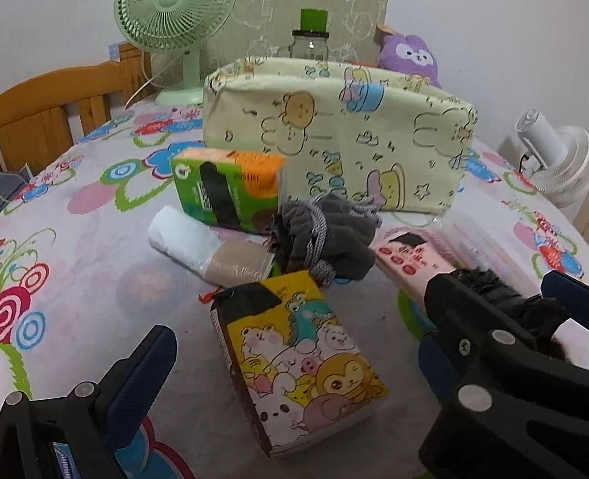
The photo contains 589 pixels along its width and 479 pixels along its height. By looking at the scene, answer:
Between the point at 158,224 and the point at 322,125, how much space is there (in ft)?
0.40

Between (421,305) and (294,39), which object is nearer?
(421,305)

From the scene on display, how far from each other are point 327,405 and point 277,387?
0.75 inches

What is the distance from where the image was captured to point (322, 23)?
44.1 cm

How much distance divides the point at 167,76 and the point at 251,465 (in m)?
0.76

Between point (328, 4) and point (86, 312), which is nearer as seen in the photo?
point (86, 312)

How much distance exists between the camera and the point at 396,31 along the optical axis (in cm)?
53.8

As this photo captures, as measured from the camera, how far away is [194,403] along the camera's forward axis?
4.27 inches

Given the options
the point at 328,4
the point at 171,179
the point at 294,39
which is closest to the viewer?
the point at 171,179

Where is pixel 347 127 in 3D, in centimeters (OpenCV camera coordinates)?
(3.4, -7.3, 17.8)

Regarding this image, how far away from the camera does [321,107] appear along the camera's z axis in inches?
6.61

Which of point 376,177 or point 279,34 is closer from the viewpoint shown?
point 376,177

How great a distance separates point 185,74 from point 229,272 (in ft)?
1.71

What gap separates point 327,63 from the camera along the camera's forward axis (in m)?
0.28

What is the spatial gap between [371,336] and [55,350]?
17.6 cm

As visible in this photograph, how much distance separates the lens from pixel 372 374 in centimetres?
10.0

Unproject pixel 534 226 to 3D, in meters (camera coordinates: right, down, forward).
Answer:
(0.259, -0.016, 0.237)

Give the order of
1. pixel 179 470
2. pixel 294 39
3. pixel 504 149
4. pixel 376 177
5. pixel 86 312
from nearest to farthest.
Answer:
pixel 179 470 < pixel 86 312 < pixel 376 177 < pixel 294 39 < pixel 504 149

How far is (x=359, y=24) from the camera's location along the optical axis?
53.5 cm

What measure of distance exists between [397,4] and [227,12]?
412mm

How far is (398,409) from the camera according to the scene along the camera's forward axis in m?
0.11

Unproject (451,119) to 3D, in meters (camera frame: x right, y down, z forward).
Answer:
(0.110, -0.085, 0.172)

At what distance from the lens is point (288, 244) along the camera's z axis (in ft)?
0.51
